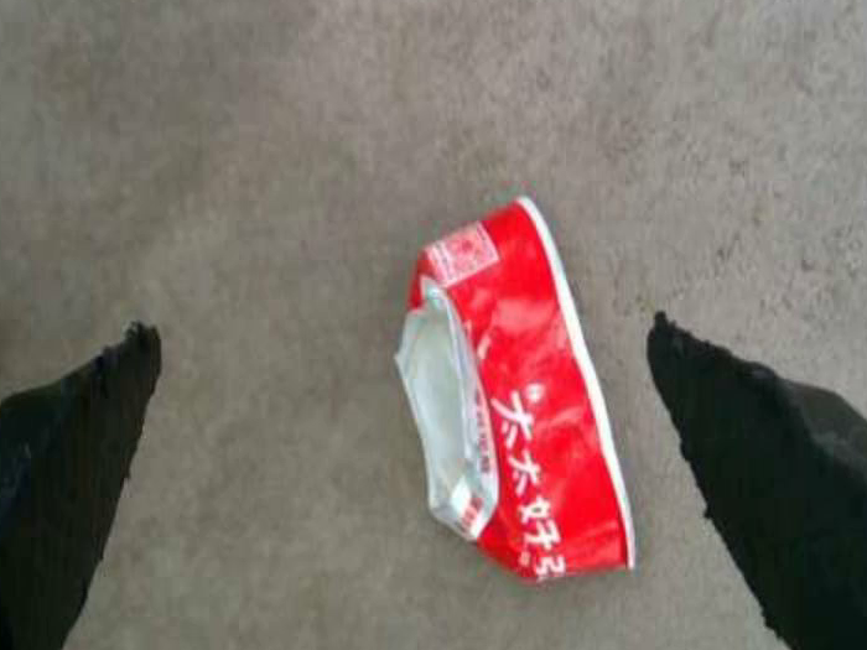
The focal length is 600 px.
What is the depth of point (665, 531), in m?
0.326
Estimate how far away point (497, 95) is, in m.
0.390
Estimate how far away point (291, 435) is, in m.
0.382
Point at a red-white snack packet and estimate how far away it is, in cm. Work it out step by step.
Pixel: (513, 399)
Endpoints: (416, 422), (597, 378)
Span in the image = sqrt((597 - 416)**2 + (422 - 378)**2) = 186 px
True span ~ 10.3 cm
Depth = focal length * true span / span in the image = 600 * 10.3 / 186 = 33.2 cm
